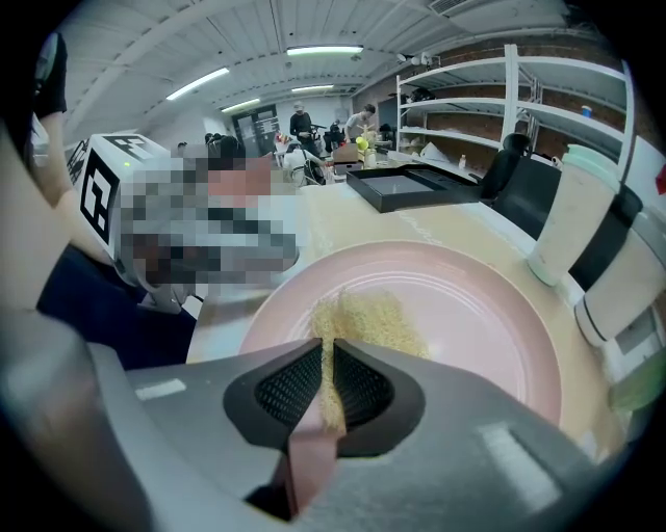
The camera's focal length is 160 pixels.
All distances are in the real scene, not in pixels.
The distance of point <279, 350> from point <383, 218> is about 26 cm.
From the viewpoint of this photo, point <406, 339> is 12 cm away.
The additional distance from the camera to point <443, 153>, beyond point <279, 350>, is 167 cm.
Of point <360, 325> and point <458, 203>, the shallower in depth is point <360, 325>.
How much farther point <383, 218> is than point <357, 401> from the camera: 19 cm.
